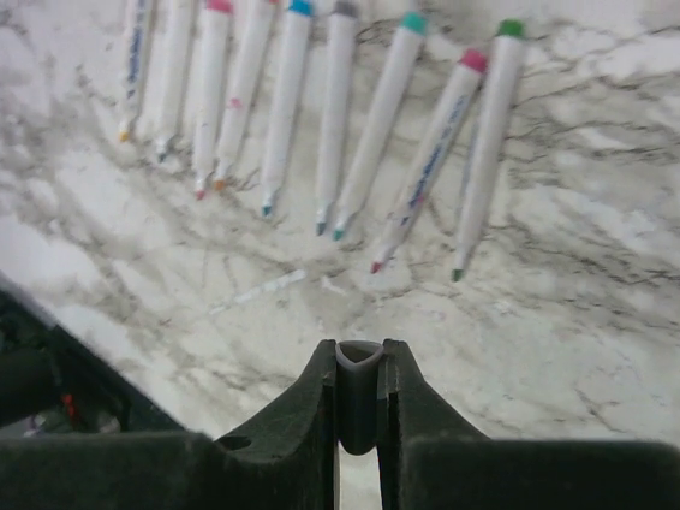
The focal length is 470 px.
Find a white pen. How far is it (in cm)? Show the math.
Pixel: (454, 101)
Endpoints: (379, 270), (477, 51)
Span in pixels = sqrt((477 - 379)**2 + (270 - 51)**2) = 240 px
True span ~ 11.2 cm
Distance from the camera = focal length * true span / span in pixels = 470 * 11.2 / 240 = 21.9 cm
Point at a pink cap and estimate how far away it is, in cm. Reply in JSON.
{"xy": [473, 59], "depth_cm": 19.8}
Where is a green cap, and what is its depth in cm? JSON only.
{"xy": [511, 27], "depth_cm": 18.8}
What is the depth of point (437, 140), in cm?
21.2
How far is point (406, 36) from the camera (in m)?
0.206
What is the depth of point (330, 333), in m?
0.277
